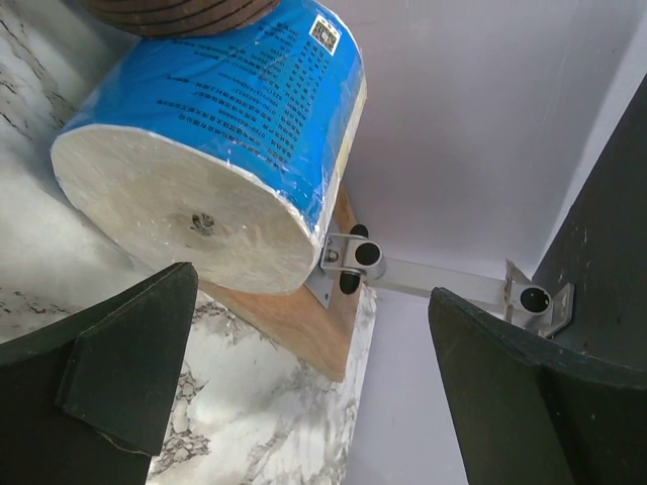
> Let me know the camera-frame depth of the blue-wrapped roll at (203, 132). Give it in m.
0.120 metres, roughly.
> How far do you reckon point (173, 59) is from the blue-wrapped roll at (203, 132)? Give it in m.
Around 0.034 metres.
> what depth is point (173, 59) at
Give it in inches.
5.2 inches, roughly.
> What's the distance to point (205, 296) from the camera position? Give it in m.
Depth: 0.273 metres.
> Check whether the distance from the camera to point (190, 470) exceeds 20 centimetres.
yes
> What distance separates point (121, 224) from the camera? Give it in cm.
The depth is 17.0 centimetres.
